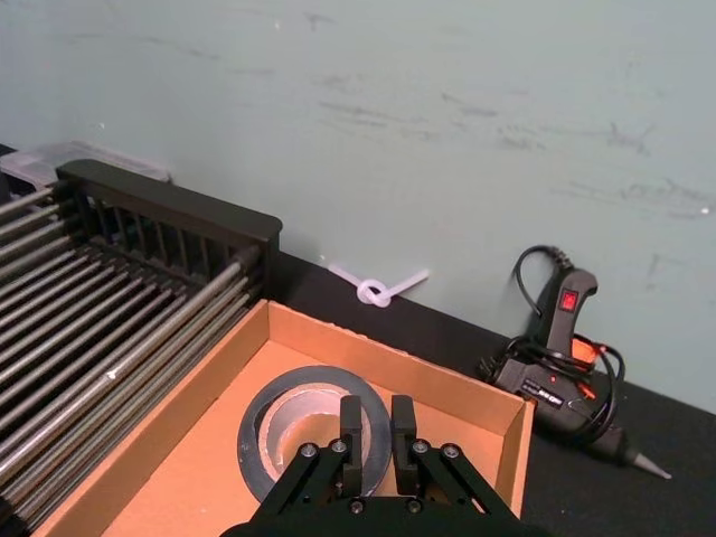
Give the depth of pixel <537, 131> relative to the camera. 28.3 cm
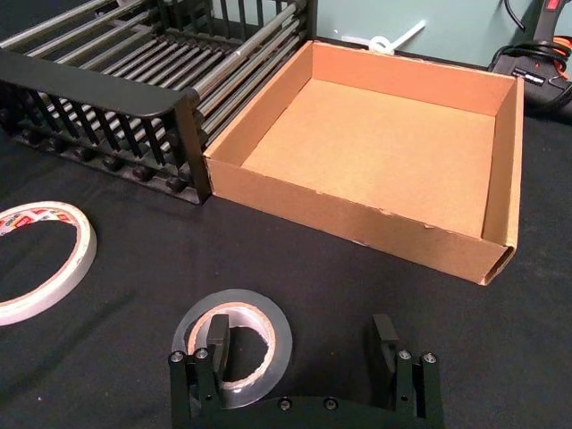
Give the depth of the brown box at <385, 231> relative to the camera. 22.1 cm
